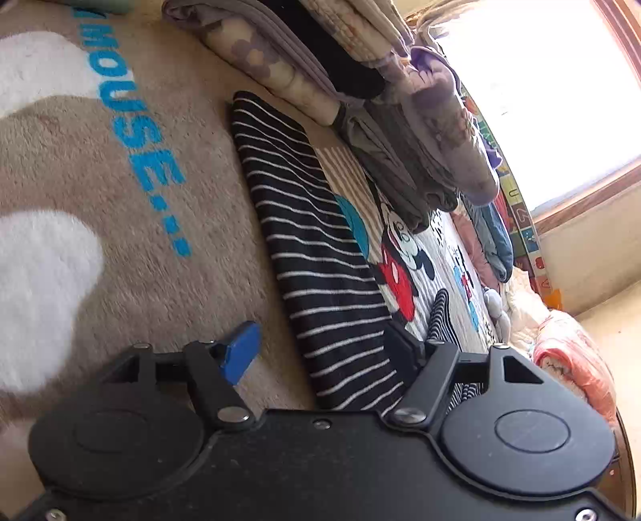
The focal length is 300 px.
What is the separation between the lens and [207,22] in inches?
7.51

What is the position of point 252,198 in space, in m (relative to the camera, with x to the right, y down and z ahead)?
(-0.046, -0.039, 0.189)

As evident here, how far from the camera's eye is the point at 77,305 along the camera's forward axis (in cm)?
8.2

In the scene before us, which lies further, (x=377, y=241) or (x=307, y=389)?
(x=377, y=241)

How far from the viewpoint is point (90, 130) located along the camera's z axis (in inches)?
4.06

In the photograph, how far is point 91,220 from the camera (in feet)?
0.32

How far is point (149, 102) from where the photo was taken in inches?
5.53

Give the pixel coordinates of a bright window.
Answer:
(533, 92)

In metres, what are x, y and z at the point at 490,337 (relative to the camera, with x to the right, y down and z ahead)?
(0.560, 0.263, 0.855)

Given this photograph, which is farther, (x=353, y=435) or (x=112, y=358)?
(x=112, y=358)

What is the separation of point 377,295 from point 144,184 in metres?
0.20

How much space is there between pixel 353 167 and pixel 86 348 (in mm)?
372

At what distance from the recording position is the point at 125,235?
4.25 inches

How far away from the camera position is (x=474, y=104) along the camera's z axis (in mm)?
1332

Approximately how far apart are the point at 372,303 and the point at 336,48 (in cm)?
26.9

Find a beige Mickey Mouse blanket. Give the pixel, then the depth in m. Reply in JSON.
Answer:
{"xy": [132, 249], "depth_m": 0.109}

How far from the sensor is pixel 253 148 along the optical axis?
0.664ft

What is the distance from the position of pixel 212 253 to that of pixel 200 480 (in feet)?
0.39
